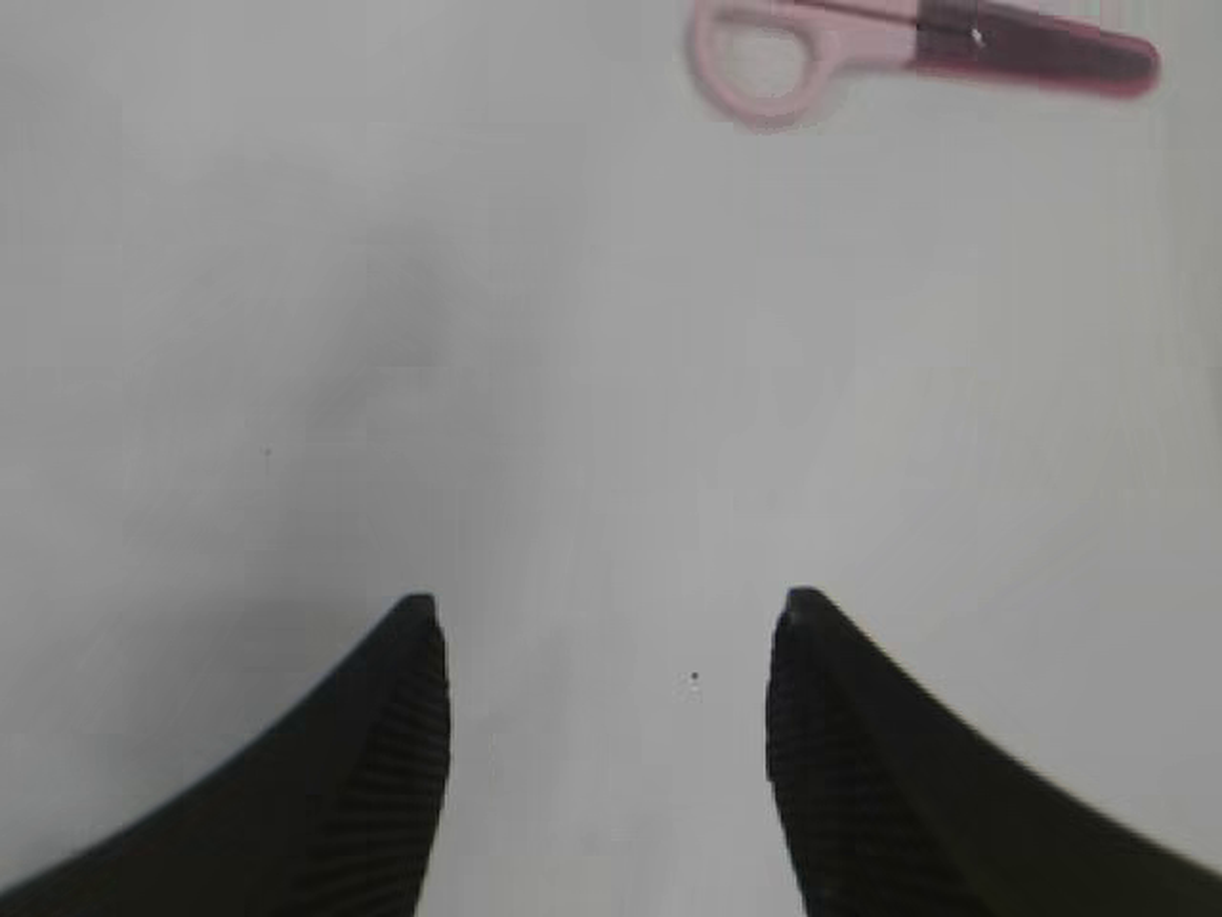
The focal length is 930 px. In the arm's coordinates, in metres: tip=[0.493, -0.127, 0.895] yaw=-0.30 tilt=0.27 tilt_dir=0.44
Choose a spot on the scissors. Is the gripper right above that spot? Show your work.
Scissors: at (898, 42)
Going straight down, the gripper lands at: (506, 422)
Offset right in the image ≈ 0.096 m
Offset up in the image ≈ 0.087 m
Image right, in the arm's axes = (cos(yaw), sin(yaw)) = (cos(-0.30), sin(-0.30)) = (0.955, -0.296)
Image up, in the arm's axes = (-sin(yaw), cos(yaw)) = (0.296, 0.955)
Move = offset right · image right + offset up · image up = 0.096 · (0.955, -0.296) + 0.087 · (0.296, 0.955) = (0.117, 0.055) m
New position = tip + move = (0.493, -0.127) + (0.117, 0.055) = (0.610, -0.072) m
Length of the move = √(0.117² + 0.055²) = 0.129 m
Lined up (within 0.02 m)? 0.129 ≥ 0.02, so no
